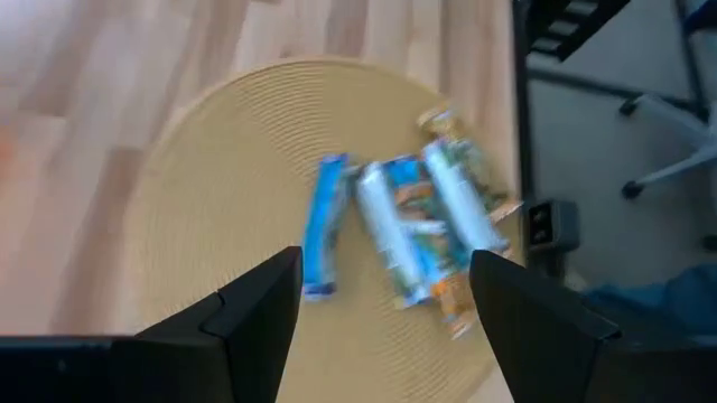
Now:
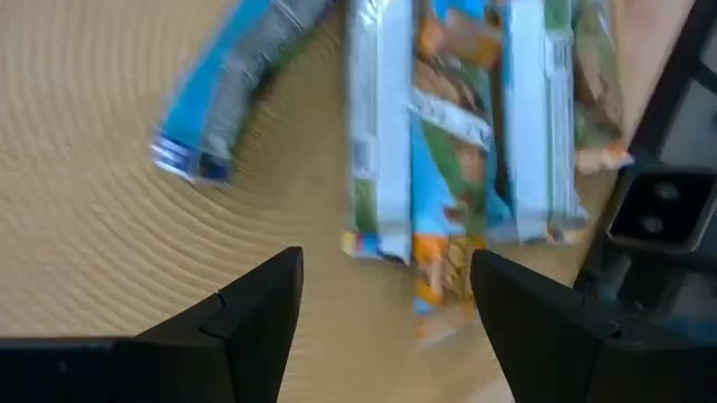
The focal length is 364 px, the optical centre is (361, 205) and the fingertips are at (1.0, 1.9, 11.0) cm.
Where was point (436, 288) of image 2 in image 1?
[452, 305]
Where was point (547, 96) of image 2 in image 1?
[462, 195]
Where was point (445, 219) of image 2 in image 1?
[439, 272]
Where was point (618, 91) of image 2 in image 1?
[498, 173]
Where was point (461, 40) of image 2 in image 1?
[413, 192]
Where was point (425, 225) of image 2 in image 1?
[431, 278]
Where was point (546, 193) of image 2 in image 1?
[482, 239]
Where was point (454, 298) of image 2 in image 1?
[463, 309]
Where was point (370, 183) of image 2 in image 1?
[398, 268]
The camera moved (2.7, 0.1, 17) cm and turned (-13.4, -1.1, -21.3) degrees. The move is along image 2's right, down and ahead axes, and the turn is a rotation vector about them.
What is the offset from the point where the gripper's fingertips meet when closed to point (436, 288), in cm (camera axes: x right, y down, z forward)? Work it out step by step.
In image 1: (452, 305)
Lens distortion: small
With the camera's turn undone = (452, 305) rotated by (13.4, 1.1, 21.3) degrees = (429, 246)
Disparity in y = 246 − 288 = -42 px
Pixels from centre = 246 − 205 = 41 px
Depth = (focal length × move down − pixels from centre × move ahead) ÷ disparity = (364 × 0.1 − 41 × 17) ÷ (-42) = (36.4 − 697) ÷ (-42) = -660.6 ÷ (-42) = 15.7 cm
Right of the camera = (x − centre x) × depth ÷ focal length = (436 − 361) × 15.7 ÷ 364 = 3.2 cm
Down from the camera = (y − centre y) × depth ÷ focal length = (288 − 205) × 15.7 ÷ 364 = 3.6 cm
From the fingertips = (right, down, depth) − fingertips = (3.2, 3.6, 15.7) − (1.0, 1.9, 11.0) = (2.2, 1.7, 4.7) cm
If I closed now, would that point be between the fingertips? no
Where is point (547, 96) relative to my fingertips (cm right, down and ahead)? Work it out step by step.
In image 1: (462, 195)
Lens distortion: small
With the camera's turn undone = (462, 195) rotated by (13.4, 1.1, 21.3) degrees = (484, 150)
Disparity in x = 484 − 547 = -63 px
Pixels from centre = 484 − 361 = 123 px
Depth = (focal length × move right − pixels from centre × move ahead) ÷ disparity = (364 × 2.7 − 123 × 17) ÷ (-63) = (982.8 − 2091) ÷ (-63) = -1108.2 ÷ (-63) = 17.6 cm
Right of the camera = (x − centre x) × depth ÷ focal length = (547 − 361) × 17.6 ÷ 364 = 9.0 cm
Down from the camera = (y − centre y) × depth ÷ focal length = (96 − 205) × 17.6 ÷ 364 = -5.3 cm
From the fingertips = (right, down, depth) − fingertips = (9.0, -5.3, 17.6) − (1.0, 1.9, 11.0) = (8.0, -7.2, 6.6) cm
If I closed now, would that point be between the fingertips? no
